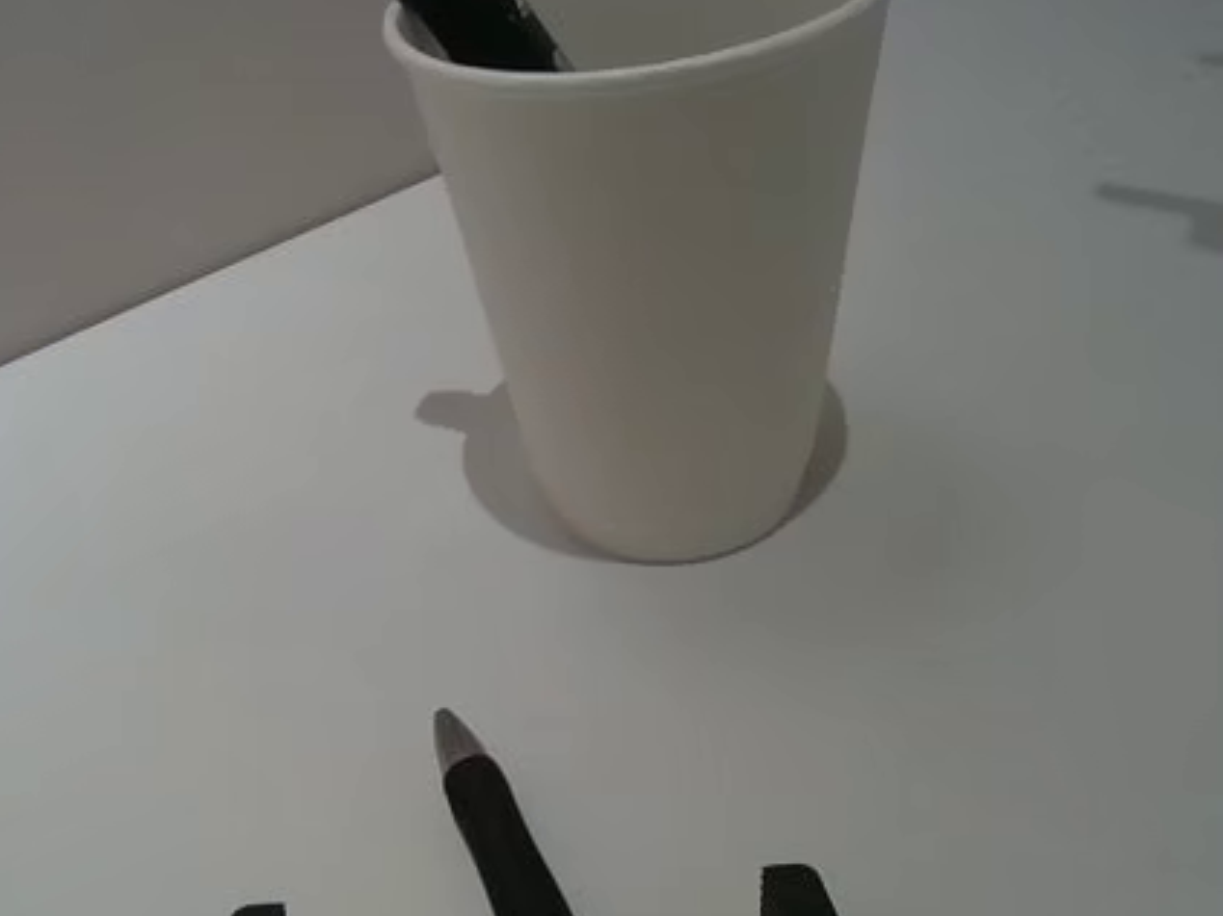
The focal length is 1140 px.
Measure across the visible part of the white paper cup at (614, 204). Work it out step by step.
Real span ≈ 7.2 cm
Edges: (444, 171), (841, 249)
Span in pixels = √((841 − 444)² + (249 − 171)²) = 405 px
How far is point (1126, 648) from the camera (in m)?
0.221
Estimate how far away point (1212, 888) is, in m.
0.184
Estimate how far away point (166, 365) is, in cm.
33.9
